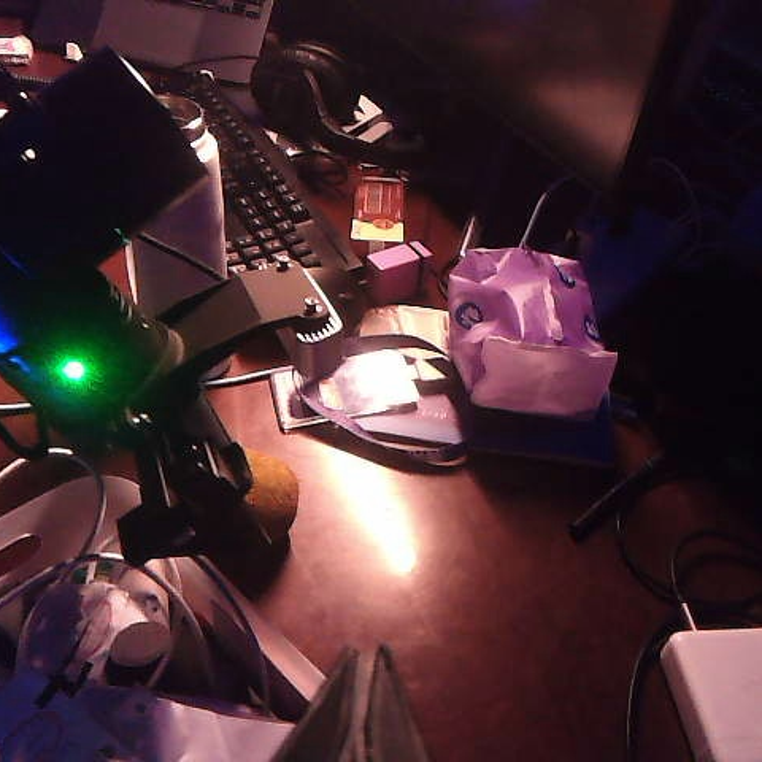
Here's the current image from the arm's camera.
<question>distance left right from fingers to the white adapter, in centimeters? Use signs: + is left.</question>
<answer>-17.6</answer>
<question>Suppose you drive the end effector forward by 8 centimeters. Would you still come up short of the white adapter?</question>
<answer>Yes</answer>
